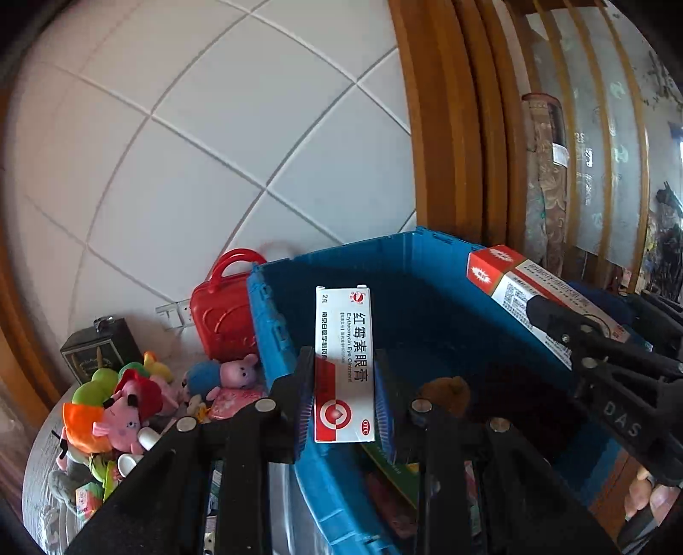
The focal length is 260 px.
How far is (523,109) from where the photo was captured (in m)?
0.679

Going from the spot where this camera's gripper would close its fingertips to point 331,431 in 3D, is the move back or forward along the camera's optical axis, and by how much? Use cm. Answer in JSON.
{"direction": "back", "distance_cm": 3.2}

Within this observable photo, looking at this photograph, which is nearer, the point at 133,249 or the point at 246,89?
the point at 246,89

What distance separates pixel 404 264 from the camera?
0.622 m

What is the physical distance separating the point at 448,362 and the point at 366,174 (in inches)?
22.05

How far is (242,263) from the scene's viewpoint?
643 millimetres

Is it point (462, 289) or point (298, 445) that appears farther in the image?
point (462, 289)

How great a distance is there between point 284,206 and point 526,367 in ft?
2.229

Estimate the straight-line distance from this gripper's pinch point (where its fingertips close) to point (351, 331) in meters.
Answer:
0.024

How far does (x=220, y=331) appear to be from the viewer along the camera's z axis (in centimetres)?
57.2

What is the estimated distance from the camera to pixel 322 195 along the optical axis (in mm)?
703

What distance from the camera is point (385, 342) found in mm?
664

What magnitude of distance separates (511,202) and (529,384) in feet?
2.353

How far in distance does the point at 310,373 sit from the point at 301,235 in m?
0.661

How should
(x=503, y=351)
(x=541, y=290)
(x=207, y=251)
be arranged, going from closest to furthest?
(x=541, y=290)
(x=503, y=351)
(x=207, y=251)

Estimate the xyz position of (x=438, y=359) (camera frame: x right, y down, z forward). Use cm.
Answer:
(24.0, 17.2, 59.4)

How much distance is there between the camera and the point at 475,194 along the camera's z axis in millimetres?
687

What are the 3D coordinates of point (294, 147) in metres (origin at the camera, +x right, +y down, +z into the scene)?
(-0.123, -0.381, 0.625)

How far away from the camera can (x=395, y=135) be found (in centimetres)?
69.5

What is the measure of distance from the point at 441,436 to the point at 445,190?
768mm

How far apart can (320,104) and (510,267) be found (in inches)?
26.99

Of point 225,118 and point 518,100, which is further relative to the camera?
point 518,100

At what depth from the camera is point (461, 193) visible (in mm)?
690

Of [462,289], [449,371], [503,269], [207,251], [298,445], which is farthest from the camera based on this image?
[207,251]

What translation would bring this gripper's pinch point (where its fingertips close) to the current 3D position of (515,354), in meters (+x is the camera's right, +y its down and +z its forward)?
(0.310, 0.081, 0.248)

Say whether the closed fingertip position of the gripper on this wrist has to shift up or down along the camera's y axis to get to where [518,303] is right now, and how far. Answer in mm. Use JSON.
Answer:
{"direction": "up", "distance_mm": 26}

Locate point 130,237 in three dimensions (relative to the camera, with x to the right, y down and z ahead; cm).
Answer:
(-58.8, -14.6, 55.0)
